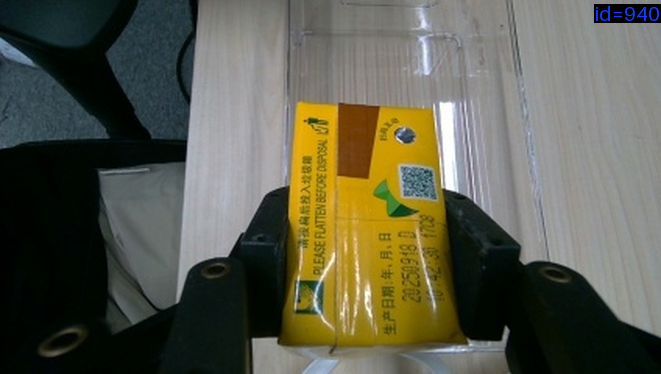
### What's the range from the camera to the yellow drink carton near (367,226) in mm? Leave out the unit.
72

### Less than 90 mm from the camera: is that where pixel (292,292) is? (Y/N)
Y

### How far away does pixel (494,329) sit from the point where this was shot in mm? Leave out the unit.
67

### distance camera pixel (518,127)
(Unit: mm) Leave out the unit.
299

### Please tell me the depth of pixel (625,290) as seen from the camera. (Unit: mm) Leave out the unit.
268

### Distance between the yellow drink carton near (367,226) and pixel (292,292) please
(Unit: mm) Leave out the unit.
20

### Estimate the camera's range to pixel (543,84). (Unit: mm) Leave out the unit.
311

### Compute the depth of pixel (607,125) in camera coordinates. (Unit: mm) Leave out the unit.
303

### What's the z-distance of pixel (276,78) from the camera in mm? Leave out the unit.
299

